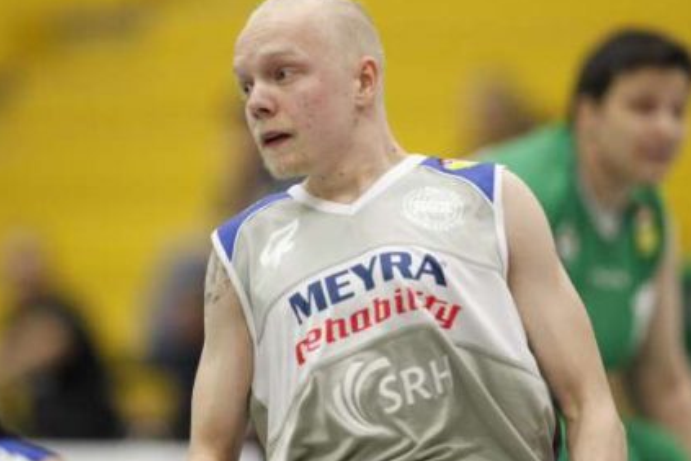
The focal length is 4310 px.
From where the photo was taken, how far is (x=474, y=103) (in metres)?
14.9

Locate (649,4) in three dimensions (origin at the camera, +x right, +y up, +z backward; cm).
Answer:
(183, 136, -2598)

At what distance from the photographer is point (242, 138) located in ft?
53.8

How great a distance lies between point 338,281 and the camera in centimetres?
681

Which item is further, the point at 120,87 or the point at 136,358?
the point at 120,87

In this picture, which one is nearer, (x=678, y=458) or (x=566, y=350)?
(x=566, y=350)

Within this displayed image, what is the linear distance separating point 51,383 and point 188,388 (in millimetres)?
1744

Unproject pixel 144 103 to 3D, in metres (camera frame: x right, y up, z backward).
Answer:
(-1.34, 0.84, -28.70)

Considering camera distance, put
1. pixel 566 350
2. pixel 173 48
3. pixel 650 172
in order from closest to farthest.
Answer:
pixel 566 350
pixel 650 172
pixel 173 48

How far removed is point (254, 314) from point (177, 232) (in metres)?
19.1

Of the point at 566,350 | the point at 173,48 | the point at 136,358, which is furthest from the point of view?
the point at 173,48

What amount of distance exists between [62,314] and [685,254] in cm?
483

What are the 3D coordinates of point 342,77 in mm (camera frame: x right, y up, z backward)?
(-5, 242, -6816)

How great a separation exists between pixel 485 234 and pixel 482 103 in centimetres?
770

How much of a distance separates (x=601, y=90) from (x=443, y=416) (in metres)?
3.25

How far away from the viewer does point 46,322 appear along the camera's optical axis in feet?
61.9

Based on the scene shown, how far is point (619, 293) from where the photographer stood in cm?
981

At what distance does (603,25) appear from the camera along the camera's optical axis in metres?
26.1

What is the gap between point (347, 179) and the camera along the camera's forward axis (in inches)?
277

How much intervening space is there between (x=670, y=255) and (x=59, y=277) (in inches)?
525

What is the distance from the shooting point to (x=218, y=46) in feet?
93.8

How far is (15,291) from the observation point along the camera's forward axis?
19628mm

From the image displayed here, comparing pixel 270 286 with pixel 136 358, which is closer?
pixel 270 286
